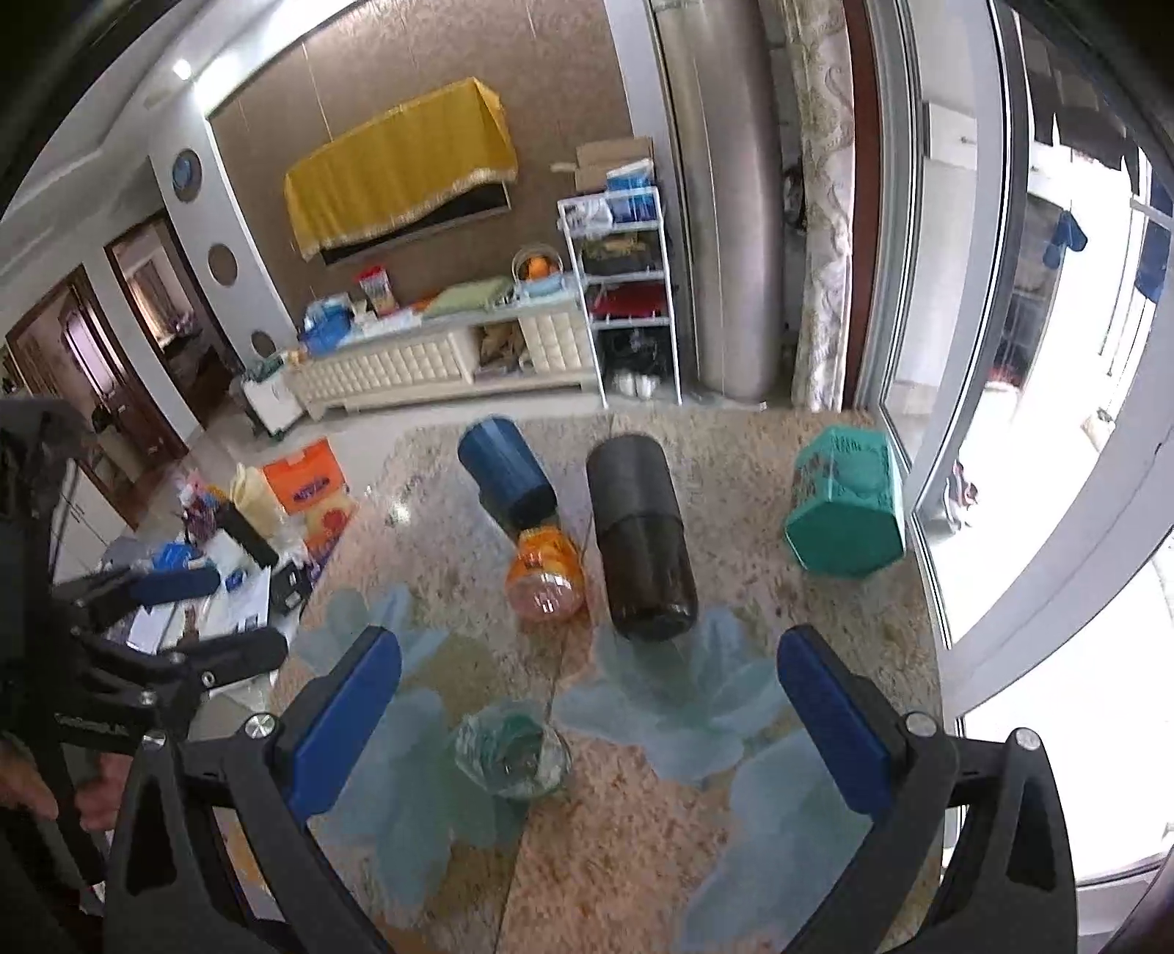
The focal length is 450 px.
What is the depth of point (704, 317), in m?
1.50
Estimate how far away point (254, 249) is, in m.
1.74
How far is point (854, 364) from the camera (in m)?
1.38
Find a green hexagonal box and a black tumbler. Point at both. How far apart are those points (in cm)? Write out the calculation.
Green hexagonal box: pixel (845, 521), depth ≈ 30.5 cm
Black tumbler: pixel (633, 501), depth ≈ 36.2 cm
Gap across the image ≈ 16.1 cm
Depth gap = 36.2 - 30.5 = 5.7 cm
Distance = √(gap across the image² + depth gap²) = √(16.1² + 5.7²) = 17.1 cm
